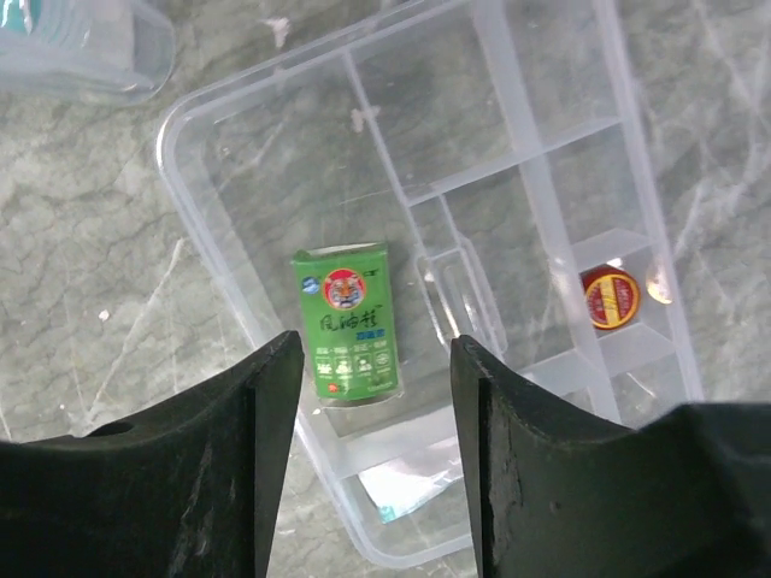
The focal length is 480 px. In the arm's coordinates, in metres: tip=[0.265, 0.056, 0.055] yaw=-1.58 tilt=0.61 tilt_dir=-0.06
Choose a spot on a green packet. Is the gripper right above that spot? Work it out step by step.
Green packet: pixel (343, 282)
Going straight down, the gripper lands at: (384, 311)
Error right in the image: about -0.014 m
Error up in the image: about 0.012 m
Image right, in the arm's axes = (cos(yaw), sin(yaw)) = (cos(-1.58), sin(-1.58)) = (-0.009, -1.000)
Image up, in the arm's axes = (-sin(yaw), cos(yaw)) = (1.000, -0.009)
Move = error right * image right + error up * image up = -0.014 * (-0.009, -1.000) + 0.012 * (1.000, -0.009) = (0.012, 0.014) m
Target = tip + move = (0.265, 0.056) + (0.012, 0.014) = (0.277, 0.070) m
Distance to move = sqrt(0.012^2 + 0.014^2) = 0.018 m
Lined up (within 0.02 m)? 0.018 < 0.02, so yes
